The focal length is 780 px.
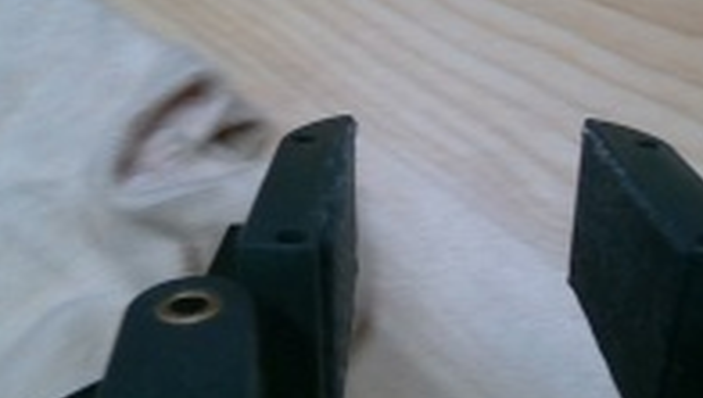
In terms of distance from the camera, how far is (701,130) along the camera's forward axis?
0.534ft

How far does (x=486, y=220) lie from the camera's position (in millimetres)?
157

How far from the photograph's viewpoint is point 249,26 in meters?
0.197

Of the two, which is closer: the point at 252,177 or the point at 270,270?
the point at 270,270

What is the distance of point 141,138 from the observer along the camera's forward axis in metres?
0.159

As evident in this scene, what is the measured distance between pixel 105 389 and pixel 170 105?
0.350 ft

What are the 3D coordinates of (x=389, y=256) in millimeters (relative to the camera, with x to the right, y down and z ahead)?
(8, 11, 155)

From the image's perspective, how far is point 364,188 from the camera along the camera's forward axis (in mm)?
165

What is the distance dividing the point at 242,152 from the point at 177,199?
2.1cm

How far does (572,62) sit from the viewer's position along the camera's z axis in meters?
0.178

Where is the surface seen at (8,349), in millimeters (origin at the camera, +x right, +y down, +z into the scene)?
(-60, 26, 142)

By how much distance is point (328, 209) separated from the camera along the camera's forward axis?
81mm

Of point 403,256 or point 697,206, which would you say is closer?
point 697,206

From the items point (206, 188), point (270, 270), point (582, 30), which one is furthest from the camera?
point (582, 30)

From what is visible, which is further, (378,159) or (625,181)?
(378,159)

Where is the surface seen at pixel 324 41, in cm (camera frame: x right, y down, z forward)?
(-0.6, -3.9, 19.1)

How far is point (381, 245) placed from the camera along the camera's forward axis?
15.7 centimetres

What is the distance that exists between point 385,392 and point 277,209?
6.9 cm

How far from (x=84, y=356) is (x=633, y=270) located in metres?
0.085

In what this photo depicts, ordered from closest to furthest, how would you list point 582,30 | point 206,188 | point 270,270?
point 270,270, point 206,188, point 582,30

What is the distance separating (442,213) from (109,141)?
69 millimetres

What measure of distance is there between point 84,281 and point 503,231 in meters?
0.080

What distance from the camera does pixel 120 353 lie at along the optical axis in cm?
6.6
